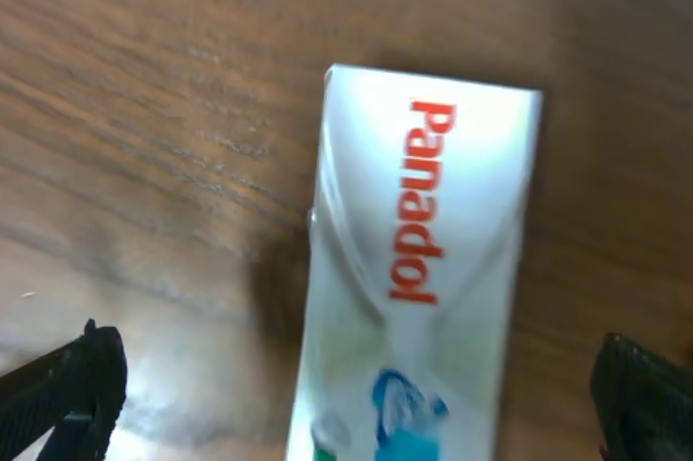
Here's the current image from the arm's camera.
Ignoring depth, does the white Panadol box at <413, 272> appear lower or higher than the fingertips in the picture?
higher
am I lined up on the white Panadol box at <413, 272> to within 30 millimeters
yes
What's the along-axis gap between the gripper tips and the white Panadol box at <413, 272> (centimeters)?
2 centimeters
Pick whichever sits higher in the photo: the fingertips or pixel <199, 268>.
pixel <199, 268>
